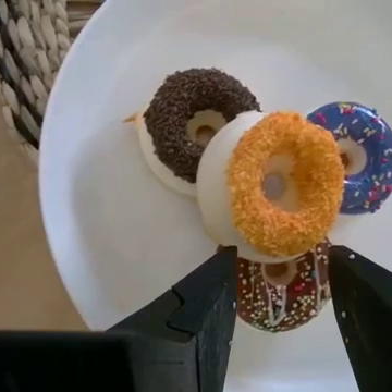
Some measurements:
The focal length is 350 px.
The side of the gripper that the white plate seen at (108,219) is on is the left.
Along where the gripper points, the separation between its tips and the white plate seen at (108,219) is 22 mm.
